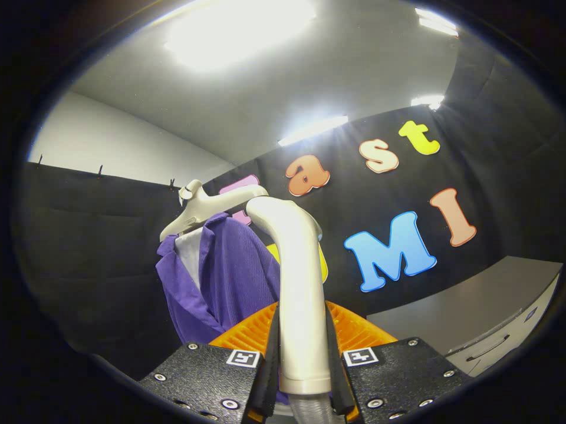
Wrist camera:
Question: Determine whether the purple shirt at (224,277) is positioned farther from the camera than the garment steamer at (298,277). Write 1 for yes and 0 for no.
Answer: 1

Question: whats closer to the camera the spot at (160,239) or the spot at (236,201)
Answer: spot at (236,201)

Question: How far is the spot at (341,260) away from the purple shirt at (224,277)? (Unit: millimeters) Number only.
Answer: 589

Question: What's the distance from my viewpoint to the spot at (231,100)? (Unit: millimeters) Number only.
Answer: 1936

